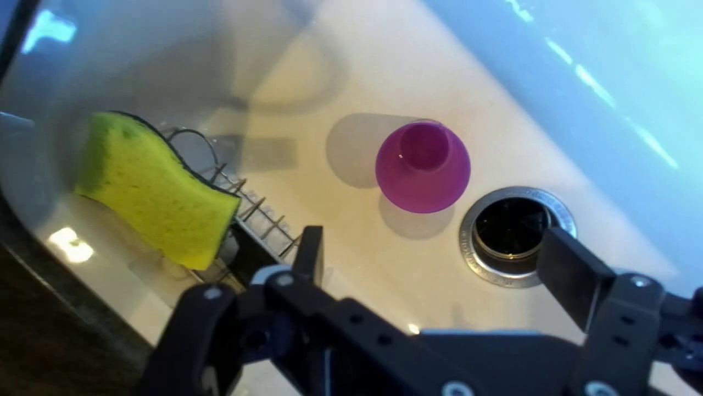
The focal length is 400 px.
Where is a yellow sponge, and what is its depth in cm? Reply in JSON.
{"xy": [159, 190], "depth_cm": 28.9}
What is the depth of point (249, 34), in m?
0.412
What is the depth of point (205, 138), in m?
0.460
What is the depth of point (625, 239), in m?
0.388
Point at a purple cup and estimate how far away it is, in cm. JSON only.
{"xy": [422, 167], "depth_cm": 41.0}
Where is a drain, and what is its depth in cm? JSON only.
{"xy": [512, 228], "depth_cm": 42.3}
